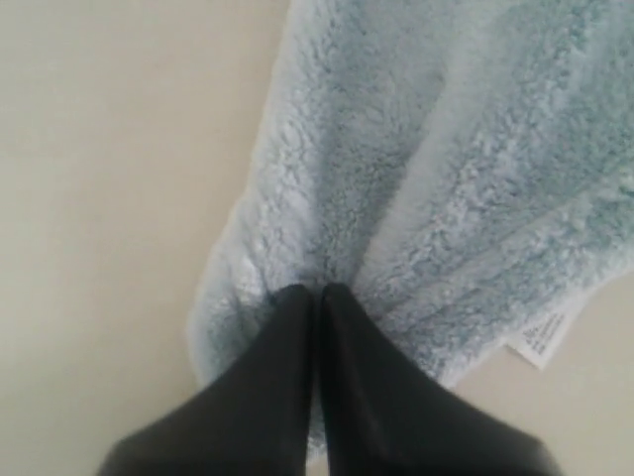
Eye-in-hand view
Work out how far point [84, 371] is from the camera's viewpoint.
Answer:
Approximately 11.5 cm
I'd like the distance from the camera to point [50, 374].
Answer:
Approximately 11.5 cm
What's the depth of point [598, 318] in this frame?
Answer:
Approximately 12.5 cm
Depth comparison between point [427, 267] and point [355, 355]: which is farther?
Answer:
Point [427, 267]
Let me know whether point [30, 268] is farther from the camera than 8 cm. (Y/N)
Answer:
Y
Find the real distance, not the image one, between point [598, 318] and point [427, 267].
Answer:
Approximately 4.5 cm
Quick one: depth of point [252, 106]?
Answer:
Approximately 12.4 cm
